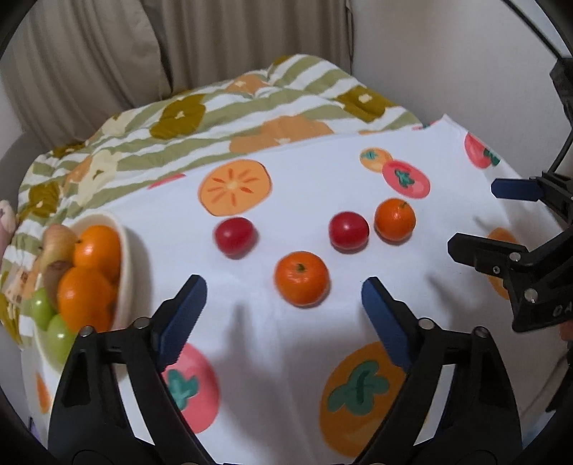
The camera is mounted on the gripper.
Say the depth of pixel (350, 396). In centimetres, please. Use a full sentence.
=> In camera coordinates, pixel (350, 396) has a depth of 10.8 cm.
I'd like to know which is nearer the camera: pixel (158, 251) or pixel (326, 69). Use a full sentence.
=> The nearer to the camera, of pixel (158, 251) and pixel (326, 69), is pixel (158, 251).
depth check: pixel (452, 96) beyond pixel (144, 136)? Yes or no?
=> no
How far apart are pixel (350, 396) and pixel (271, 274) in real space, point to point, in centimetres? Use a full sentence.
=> The vector from pixel (350, 396) to pixel (271, 274) has a length of 11.4 cm.
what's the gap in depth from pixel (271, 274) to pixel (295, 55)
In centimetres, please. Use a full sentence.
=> The depth of pixel (295, 55) exceeds that of pixel (271, 274) by 63.9 cm.
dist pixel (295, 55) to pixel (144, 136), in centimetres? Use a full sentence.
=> The Euclidean distance from pixel (295, 55) to pixel (144, 136) measures 74.2 cm.
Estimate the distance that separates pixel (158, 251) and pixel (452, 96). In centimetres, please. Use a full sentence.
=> As the crow flies, pixel (158, 251) to pixel (452, 96) is 94.4 cm.
